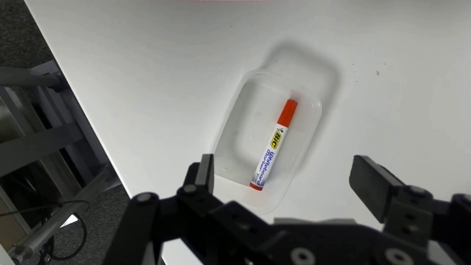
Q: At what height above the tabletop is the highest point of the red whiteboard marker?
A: 0.8 inches.
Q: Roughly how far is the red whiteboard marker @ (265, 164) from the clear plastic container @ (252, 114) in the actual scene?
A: 2.7 inches.
